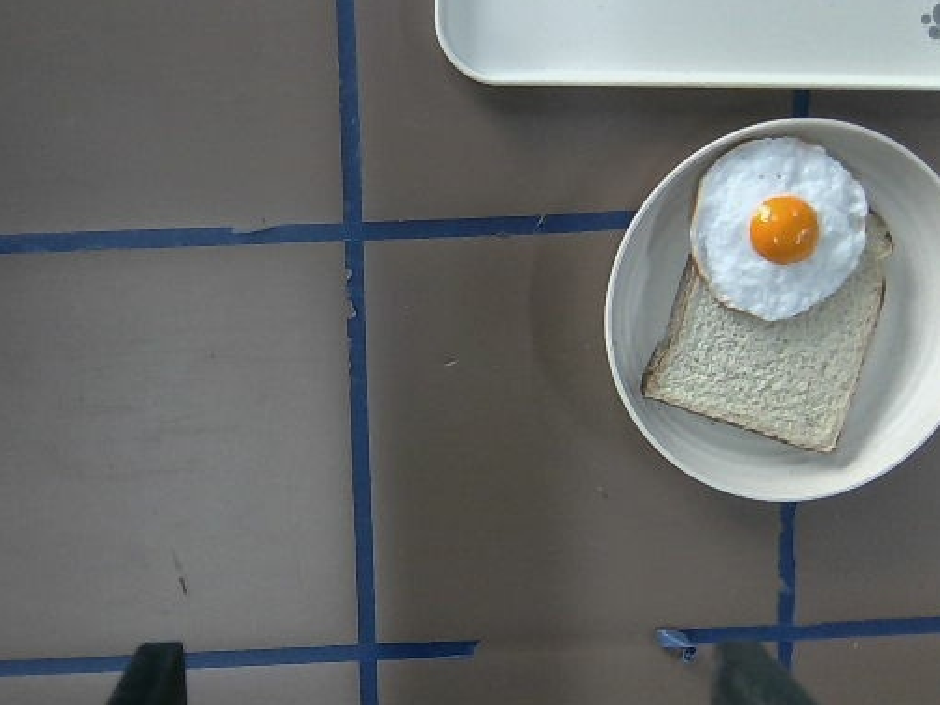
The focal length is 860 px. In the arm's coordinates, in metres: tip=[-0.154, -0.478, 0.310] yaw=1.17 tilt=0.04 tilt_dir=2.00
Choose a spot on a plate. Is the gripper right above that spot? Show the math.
Plate: pixel (914, 370)
Going straight down, the gripper lands at: (386, 409)
Error right in the picture: about 0.288 m
Error up in the picture: about 0.018 m
Picture right, in the arm's axes = (cos(yaw), sin(yaw)) = (cos(1.17), sin(1.17)) = (0.390, 0.921)
Picture up, in the arm's axes = (-sin(yaw), cos(yaw)) = (-0.921, 0.390)
Move = error right * picture right + error up * picture up = 0.288 * (0.390, 0.921) + 0.018 * (-0.921, 0.390) = (0.096, 0.272) m
Goal = tip + move = (-0.154, -0.478) + (0.096, 0.272) = (-0.058, -0.206) m
Length of the move = sqrt(0.096^2 + 0.272^2) = 0.288 m
Lined up (within 0.02 m)? 0.288 >= 0.02, so no
